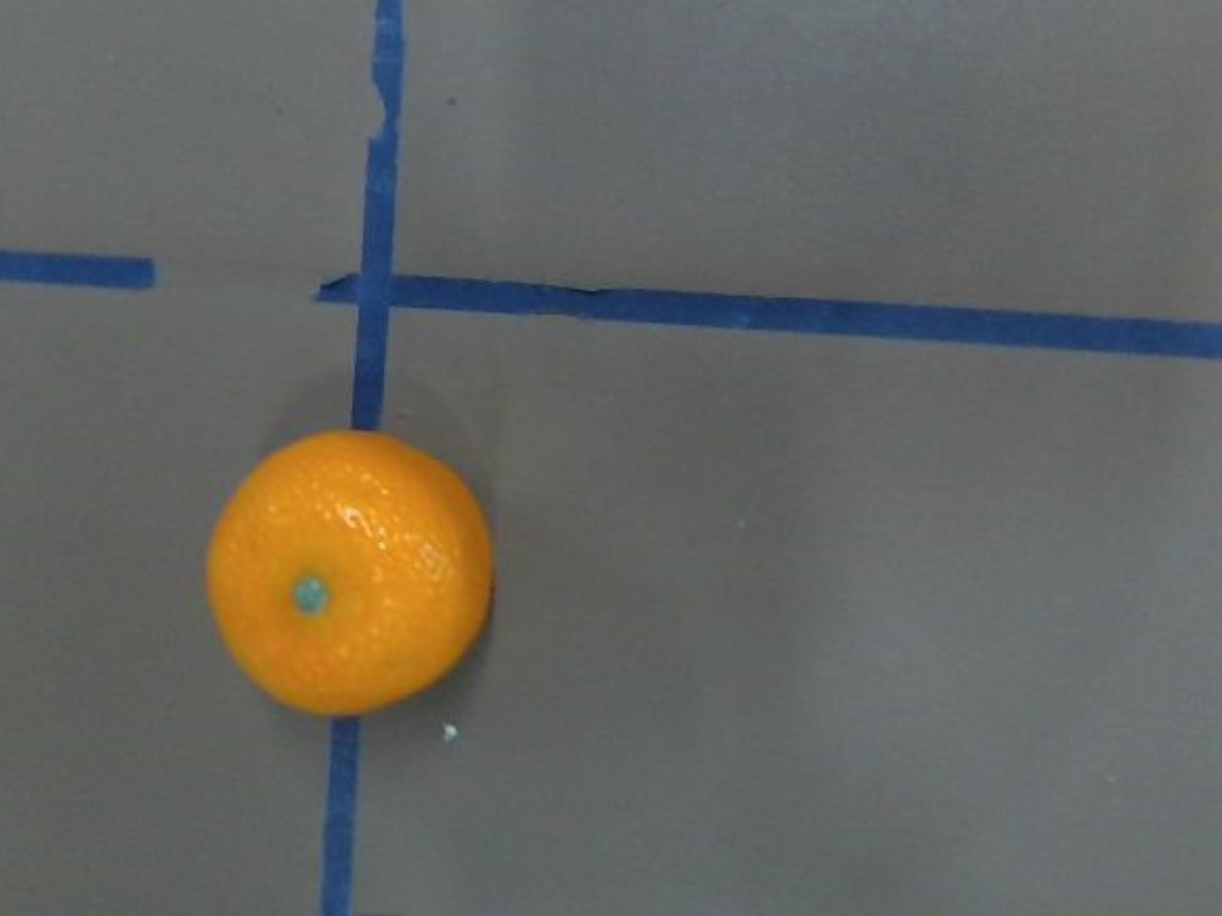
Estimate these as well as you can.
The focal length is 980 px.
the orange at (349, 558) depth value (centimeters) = 24.5
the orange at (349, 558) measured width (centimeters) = 7.4
